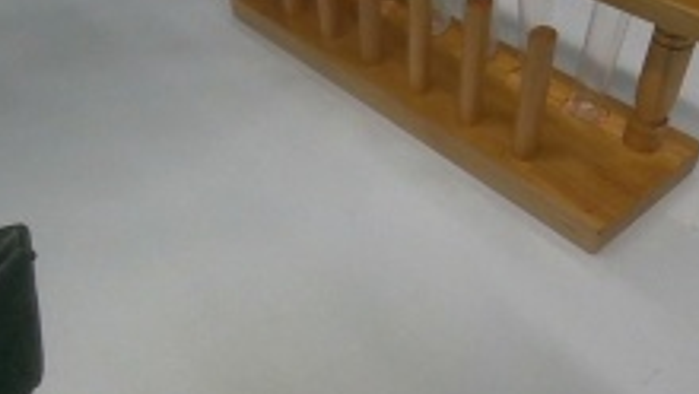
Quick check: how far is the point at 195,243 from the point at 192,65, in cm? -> 12.5
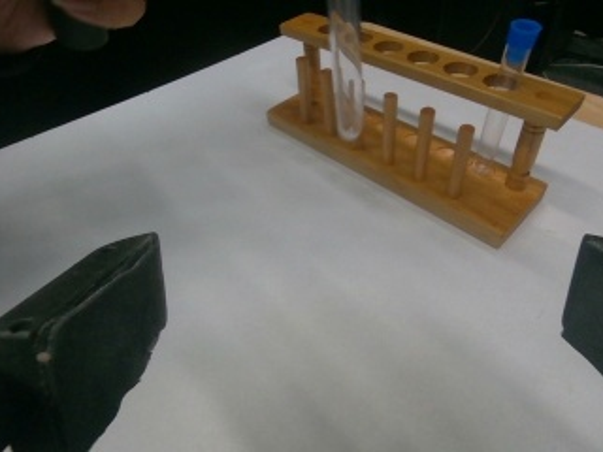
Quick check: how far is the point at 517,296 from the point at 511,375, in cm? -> 5.3
